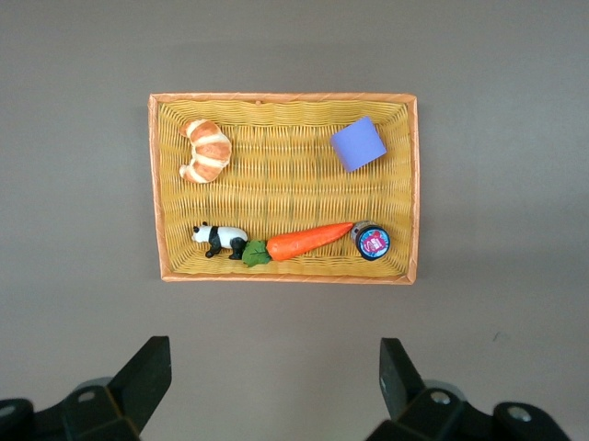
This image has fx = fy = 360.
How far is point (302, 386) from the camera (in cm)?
63.2
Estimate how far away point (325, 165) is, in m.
0.58
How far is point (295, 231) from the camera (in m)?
0.59
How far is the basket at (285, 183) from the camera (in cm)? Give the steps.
Actual size: about 39.8 cm
Edges: (153, 188), (419, 188)
Apparent size = 419 - 153 = 266 px
Distance = focal length * actual size / apparent size = 360 * 39.8 / 266 = 53.9 cm
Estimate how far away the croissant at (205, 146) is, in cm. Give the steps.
Actual size: about 9.5 cm
Edges: (205, 119), (205, 182)
Apparent size = 182 - 119 = 63 px
Distance = focal length * actual size / apparent size = 360 * 9.5 / 63 = 54.3 cm
